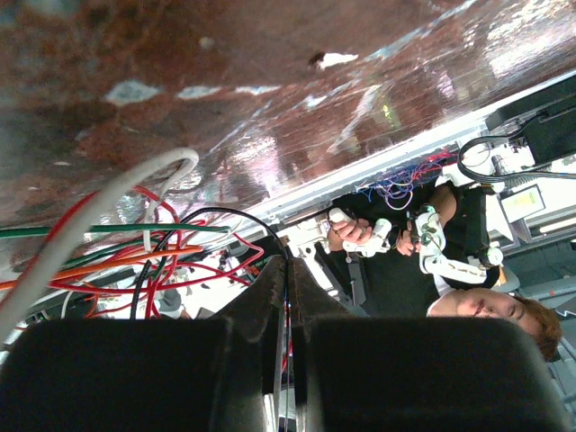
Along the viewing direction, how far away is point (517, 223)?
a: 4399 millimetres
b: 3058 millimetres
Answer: b
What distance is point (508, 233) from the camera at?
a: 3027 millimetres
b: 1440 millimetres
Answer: a
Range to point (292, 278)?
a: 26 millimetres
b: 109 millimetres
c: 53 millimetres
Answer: b
